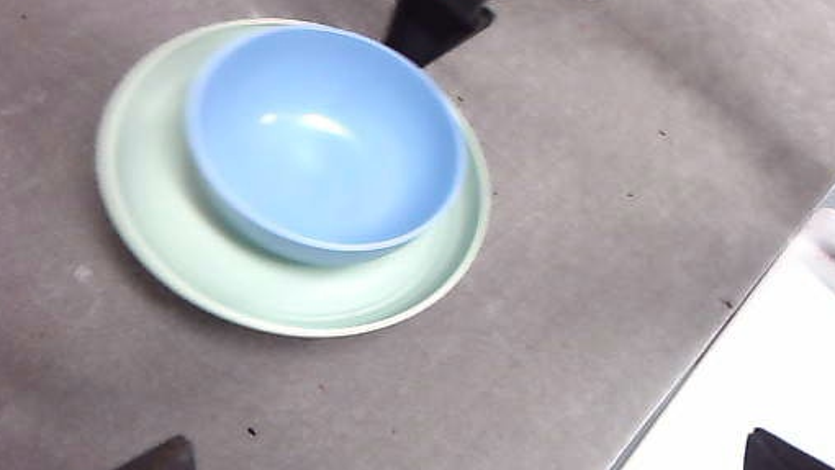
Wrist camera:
Input: If the goal is to move the gripper away from the blue bowl at pixel (326, 143), is the correct sideways direction left or right?
Output: right
Input: Across the image, toward the blue bowl at pixel (326, 143), which way does the green plate at pixel (162, 220) need to go? Left or right?
Output: right
Input: Up or down in the image: which way must the green plate at pixel (162, 220) move to reach the blue bowl at pixel (326, 143)?
Output: up
